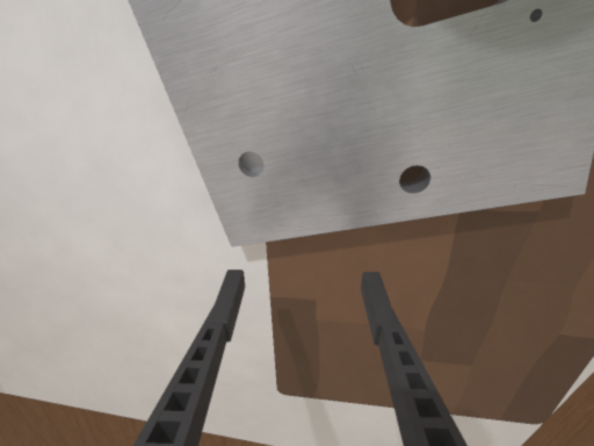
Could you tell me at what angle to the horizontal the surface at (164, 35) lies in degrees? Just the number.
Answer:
0
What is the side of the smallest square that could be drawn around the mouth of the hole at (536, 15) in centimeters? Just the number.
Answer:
0.4
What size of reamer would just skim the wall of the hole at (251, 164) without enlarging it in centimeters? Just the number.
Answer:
1.5
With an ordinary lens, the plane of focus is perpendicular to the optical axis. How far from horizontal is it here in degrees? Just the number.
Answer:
30
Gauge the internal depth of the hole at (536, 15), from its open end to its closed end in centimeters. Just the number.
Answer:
0.5
